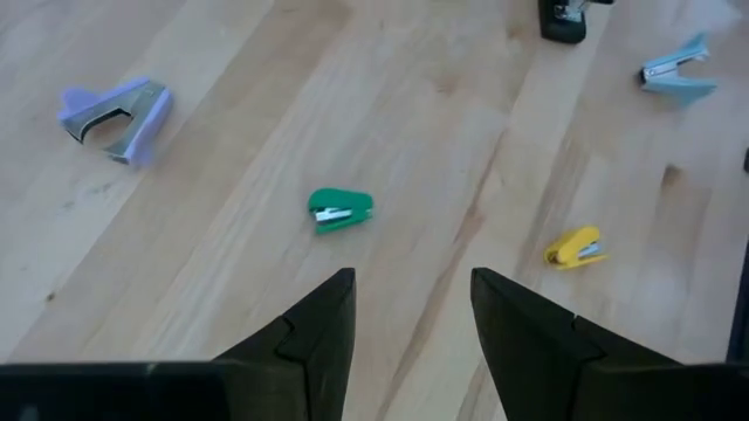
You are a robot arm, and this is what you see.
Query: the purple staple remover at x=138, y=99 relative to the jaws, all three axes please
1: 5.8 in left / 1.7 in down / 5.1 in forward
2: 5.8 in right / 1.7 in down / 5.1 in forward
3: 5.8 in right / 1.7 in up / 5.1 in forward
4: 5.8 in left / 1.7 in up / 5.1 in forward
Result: 4: 5.8 in left / 1.7 in up / 5.1 in forward
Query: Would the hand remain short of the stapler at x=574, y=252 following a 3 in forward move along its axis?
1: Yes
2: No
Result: 1: Yes
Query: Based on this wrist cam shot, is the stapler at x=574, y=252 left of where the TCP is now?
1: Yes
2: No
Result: 2: No
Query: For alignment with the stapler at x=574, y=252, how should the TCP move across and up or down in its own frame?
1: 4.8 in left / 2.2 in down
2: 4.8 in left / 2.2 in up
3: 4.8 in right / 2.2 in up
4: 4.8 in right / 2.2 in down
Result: 4: 4.8 in right / 2.2 in down
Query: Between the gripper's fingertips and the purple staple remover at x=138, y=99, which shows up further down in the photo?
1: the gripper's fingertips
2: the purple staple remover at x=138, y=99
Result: 1: the gripper's fingertips
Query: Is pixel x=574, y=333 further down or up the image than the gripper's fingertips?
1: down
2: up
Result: 1: down
